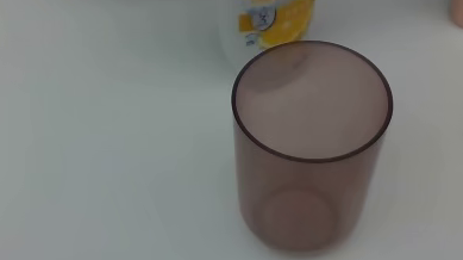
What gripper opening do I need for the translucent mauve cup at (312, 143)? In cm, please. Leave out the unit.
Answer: 6.7
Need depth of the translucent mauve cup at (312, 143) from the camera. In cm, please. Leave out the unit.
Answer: 36.7
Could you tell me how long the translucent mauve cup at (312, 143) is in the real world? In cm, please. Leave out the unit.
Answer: 11.0
